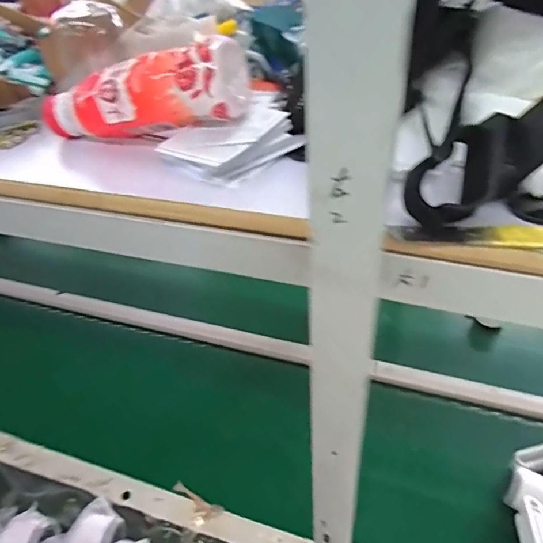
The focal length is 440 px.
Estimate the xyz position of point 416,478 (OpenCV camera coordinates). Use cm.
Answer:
(23.4, 33.2, 70.7)

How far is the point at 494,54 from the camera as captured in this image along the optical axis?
1.100 ft

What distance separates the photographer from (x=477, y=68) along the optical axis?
0.348 m

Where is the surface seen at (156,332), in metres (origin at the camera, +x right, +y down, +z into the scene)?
(-0.254, 0.135, 0.982)

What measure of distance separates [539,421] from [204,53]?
0.764 metres

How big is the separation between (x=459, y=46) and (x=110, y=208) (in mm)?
316

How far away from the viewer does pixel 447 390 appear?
814 millimetres

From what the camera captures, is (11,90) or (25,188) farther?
(11,90)

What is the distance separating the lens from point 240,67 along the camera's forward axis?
363mm

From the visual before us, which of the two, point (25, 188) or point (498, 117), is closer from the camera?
point (498, 117)

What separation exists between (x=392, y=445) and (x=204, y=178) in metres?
0.604

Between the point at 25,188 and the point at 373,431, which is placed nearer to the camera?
the point at 25,188

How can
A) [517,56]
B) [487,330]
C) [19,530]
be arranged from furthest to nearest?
1. [487,330]
2. [19,530]
3. [517,56]

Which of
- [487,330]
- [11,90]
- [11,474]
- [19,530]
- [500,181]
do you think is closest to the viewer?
[500,181]

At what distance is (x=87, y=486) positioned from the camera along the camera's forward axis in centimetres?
72.0

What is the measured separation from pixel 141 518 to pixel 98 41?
25.74 inches

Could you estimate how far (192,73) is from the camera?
34.6cm

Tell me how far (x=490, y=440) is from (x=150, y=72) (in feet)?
2.367

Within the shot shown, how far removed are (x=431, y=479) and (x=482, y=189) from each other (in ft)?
1.962

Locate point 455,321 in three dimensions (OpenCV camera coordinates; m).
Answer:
(0.399, 0.108, 0.946)

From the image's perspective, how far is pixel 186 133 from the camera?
38.7 centimetres

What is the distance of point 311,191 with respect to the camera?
22.5 centimetres

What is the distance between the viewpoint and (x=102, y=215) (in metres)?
0.348
